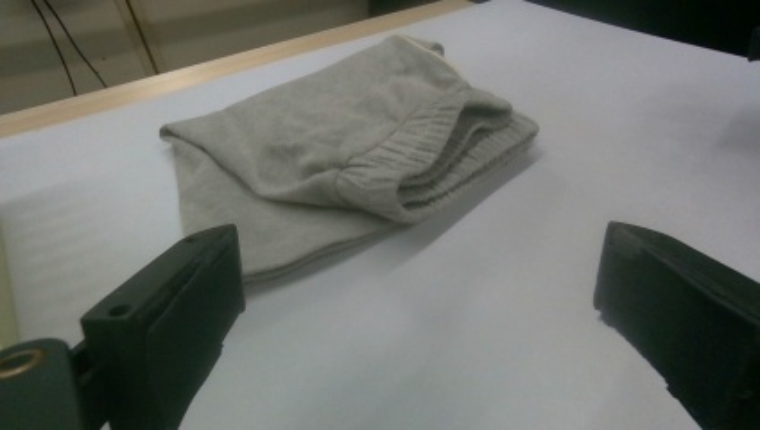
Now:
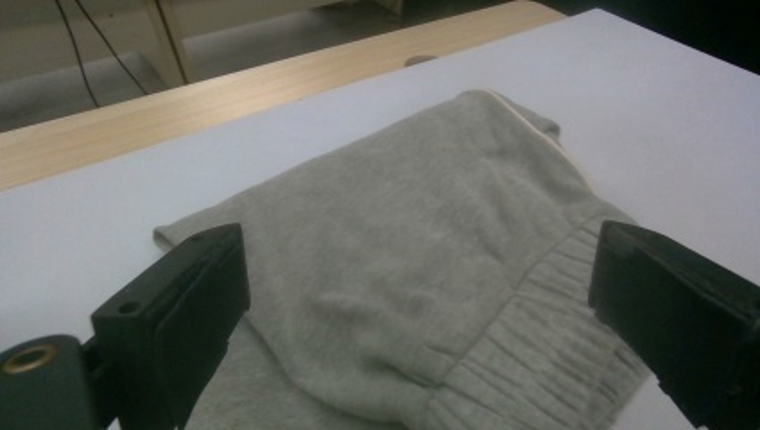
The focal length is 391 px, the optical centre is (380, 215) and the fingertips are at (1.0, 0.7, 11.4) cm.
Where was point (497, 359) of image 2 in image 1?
[383, 153]
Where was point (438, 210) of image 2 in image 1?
[358, 103]
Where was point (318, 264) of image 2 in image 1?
[273, 133]
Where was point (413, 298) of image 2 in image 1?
[335, 139]
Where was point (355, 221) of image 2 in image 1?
[300, 113]
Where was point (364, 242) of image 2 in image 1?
[306, 122]
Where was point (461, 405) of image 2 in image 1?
[357, 169]
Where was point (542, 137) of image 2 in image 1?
[429, 52]
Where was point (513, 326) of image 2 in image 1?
[396, 139]
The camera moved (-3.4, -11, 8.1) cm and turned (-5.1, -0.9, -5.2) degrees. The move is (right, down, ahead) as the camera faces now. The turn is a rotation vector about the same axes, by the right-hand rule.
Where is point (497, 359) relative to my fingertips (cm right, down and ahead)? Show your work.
Same point in image 1: (383, 153)
Lens distortion: small
Without the rotation = (383, 153) rotated by (5.1, 0.9, 5.2) degrees = (397, 118)
Parallax in y = 118 - 359 = -241 px
Pixels from centre = 118 - 215 = -97 px
Depth = (focal length × move down - pixels from centre × move ahead) / parallax = (391 × (-11) - (-97) × 8.1) / (-241) = (-4301 - (-785.7)) / (-241) = -3515.3 / (-241) = 14.6 cm
Right of the camera = (x - centre x) × depth / focal length = (497 - 380) × 14.6 / 391 = 4.4 cm
Down from the camera = (y - centre y) × depth / focal length = (359 - 215) × 14.6 / 391 = 5.4 cm
Offset = (right, down, depth) - fingertips = (4.4, 5.4, 14.6) - (1.0, 0.7, 11.4) = (3.4, 4.7, 3.2) cm
Would closing now pinch that exact spot? no
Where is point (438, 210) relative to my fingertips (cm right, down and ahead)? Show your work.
Same point in image 1: (358, 103)
Lens distortion: small
Without the rotation = (358, 103) rotated by (5.1, 0.9, 5.2) degrees = (376, 63)
Parallax in y = 63 - 210 = -147 px
Pixels from centre = 63 - 215 = -152 px
Depth = (focal length × move down - pixels from centre × move ahead) / parallax = (391 × (-11) - (-152) × 8.1) / (-147) = (-4301 - (-1231.2)) / (-147) = -3069.8 / (-147) = 20.9 cm
Right of the camera = (x - centre x) × depth / focal length = (438 - 380) × 20.9 / 391 = 3.1 cm
Down from the camera = (y - centre y) × depth / focal length = (210 - 215) × 20.9 / 391 = -0.3 cm
Offset = (right, down, depth) - fingertips = (3.1, -0.3, 20.9) - (1.0, 0.7, 11.4) = (2.1, -1.0, 9.5) cm
Would closing now pinch that exact spot? no
